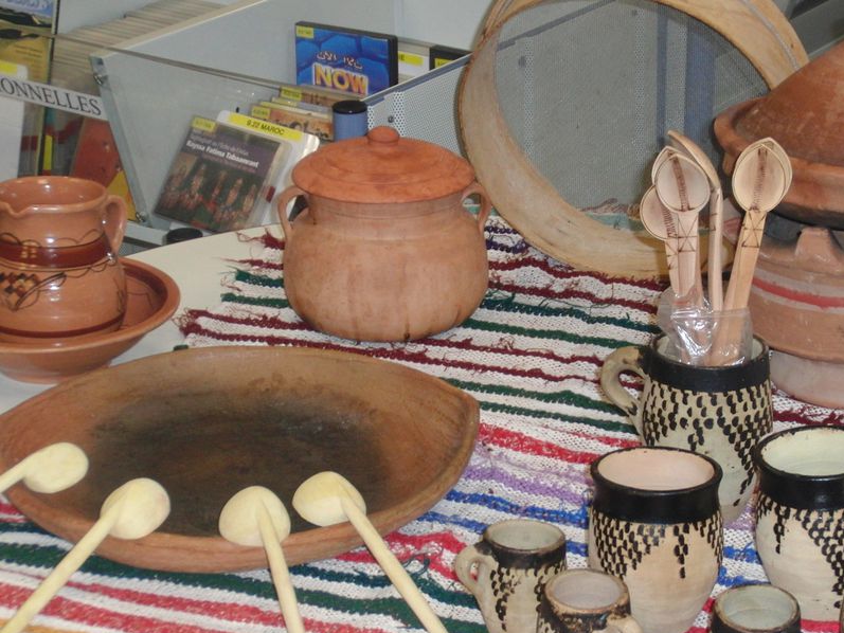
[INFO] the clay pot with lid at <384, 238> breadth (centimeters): 21
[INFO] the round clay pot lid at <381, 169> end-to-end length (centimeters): 17
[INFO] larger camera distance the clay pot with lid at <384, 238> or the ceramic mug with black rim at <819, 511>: clay pot with lid
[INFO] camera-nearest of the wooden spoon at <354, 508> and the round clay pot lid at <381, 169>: wooden spoon
